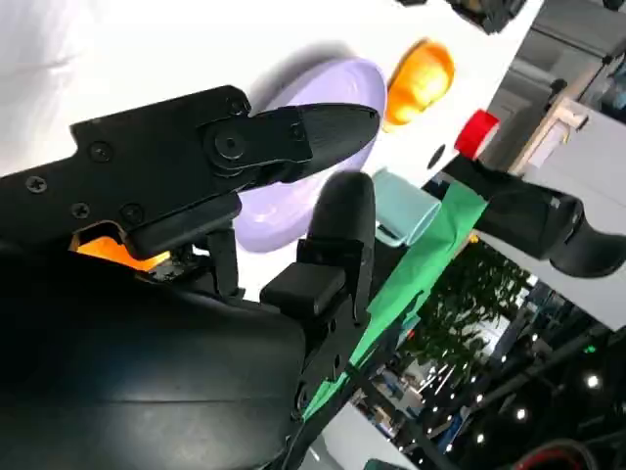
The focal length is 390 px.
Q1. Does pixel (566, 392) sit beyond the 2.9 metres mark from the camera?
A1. Yep

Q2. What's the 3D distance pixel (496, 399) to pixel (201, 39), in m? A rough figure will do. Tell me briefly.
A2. Roughly 5.0 metres.

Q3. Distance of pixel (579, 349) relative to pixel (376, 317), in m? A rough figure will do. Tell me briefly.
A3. It comes to 4.1 metres.

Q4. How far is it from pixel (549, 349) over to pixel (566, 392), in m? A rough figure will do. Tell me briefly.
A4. That's roughly 0.5 metres.

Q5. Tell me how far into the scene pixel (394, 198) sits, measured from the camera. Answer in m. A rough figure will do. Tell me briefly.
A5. About 0.5 metres.

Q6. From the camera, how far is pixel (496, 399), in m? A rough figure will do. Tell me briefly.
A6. Approximately 4.3 metres.

